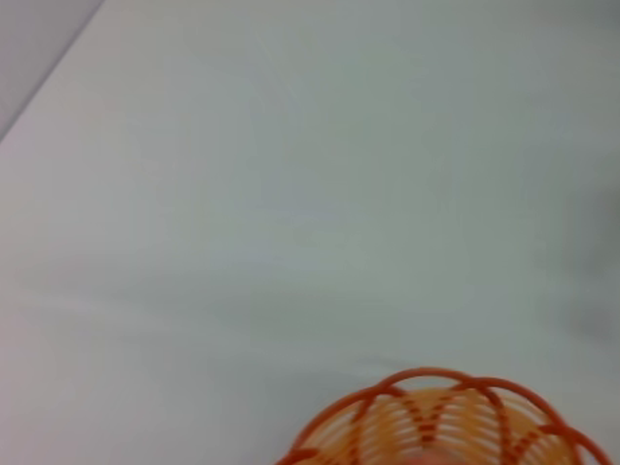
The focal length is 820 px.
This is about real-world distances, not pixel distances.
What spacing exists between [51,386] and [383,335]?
14.2 cm

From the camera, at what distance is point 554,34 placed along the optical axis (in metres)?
0.473

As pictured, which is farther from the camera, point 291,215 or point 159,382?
point 291,215

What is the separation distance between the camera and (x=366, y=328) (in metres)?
0.350

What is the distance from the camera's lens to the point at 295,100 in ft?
1.508

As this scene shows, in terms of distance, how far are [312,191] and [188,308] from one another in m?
0.089

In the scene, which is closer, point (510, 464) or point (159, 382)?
point (510, 464)

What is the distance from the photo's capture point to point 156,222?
1.336 ft

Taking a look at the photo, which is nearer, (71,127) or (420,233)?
(420,233)

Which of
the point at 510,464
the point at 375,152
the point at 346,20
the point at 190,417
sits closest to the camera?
the point at 510,464

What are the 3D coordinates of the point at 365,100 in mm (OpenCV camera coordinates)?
(30, -73, 453)

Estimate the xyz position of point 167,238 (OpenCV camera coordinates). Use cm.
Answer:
(-6.9, 0.3, 39.9)

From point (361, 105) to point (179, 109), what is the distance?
10.2 centimetres

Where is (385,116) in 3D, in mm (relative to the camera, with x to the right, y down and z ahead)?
(40, -62, 442)

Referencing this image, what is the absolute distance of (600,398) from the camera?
12.41 inches

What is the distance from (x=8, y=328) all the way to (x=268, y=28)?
243 millimetres

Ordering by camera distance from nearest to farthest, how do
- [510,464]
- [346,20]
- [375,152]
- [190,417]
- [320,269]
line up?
[510,464]
[190,417]
[320,269]
[375,152]
[346,20]

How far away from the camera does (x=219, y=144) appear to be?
0.441 metres

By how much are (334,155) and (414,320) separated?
114 millimetres

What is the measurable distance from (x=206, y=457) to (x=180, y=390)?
0.034 m

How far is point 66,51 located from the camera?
50.8 cm

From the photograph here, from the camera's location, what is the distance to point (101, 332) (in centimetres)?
36.4

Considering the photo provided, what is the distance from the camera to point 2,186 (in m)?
0.436
